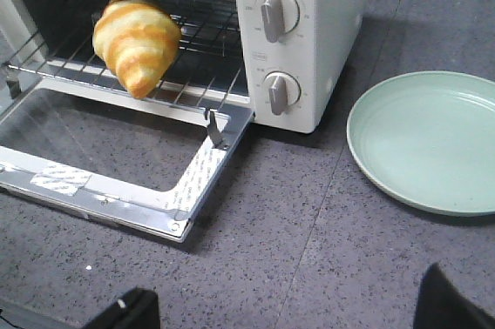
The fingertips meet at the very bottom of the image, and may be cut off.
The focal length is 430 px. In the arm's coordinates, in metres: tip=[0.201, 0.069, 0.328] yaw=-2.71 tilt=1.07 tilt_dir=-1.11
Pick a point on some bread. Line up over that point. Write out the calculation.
Bread: at (136, 36)
Going straight down, the gripper lands: below the image
Error right in the image ≈ -0.135 m
Error up in the image ≈ 0.318 m
Image right, in the arm's axes = (cos(yaw), sin(yaw)) = (cos(-2.71), sin(-2.71)) = (-0.908, -0.418)
Image up, in the arm's axes = (-sin(yaw), cos(yaw)) = (0.418, -0.908)
Move = error right × image right + error up × image up = -0.135 × (-0.908, -0.418) + 0.318 × (0.418, -0.908) = (0.256, -0.232) m
Goal = tip + move = (0.201, 0.069) + (0.256, -0.232) = (0.457, -0.163) m
Length of the move = √(0.256² + (-0.232)²) = 0.345 m
Lined up before the move (within 0.02 m)? 0.345 ≥ 0.02, so no
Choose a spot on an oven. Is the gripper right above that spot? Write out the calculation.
Oven: at (260, 61)
Going straight down, the gripper lands: below the image
Error right in the image ≈ -0.023 m
Error up in the image ≈ 0.289 m
Image right, in the arm's axes = (cos(yaw), sin(yaw)) = (cos(-2.71), sin(-2.71)) = (-0.908, -0.418)
Image up, in the arm's axes = (-sin(yaw), cos(yaw)) = (0.418, -0.908)
Move = error right × image right + error up × image up = -0.023 × (-0.908, -0.418) + 0.289 × (0.418, -0.908) = (0.142, -0.253) m
Goal = tip + move = (0.201, 0.069) + (0.142, -0.253) = (0.343, -0.184) m
Length of the move = √(0.142² + (-0.253)²) = 0.290 m
Lined up (within 0.02 m)? 0.290 ≥ 0.02, so no
